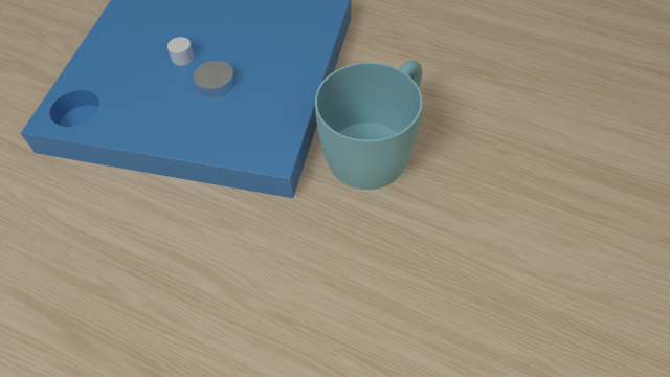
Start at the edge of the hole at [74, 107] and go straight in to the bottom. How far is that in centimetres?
1.7

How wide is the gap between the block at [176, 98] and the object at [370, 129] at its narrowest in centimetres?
1.1

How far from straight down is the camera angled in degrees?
34

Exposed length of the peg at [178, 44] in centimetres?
1.3

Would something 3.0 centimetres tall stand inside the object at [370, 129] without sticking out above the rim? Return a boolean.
true

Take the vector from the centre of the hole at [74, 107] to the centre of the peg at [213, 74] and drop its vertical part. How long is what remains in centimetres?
10.7

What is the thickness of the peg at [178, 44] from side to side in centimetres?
1.8

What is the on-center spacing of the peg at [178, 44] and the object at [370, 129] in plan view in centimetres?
16.9

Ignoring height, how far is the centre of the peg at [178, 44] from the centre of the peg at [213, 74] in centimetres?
4.2

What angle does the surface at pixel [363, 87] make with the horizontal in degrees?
87

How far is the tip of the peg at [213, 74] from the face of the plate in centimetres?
1.0

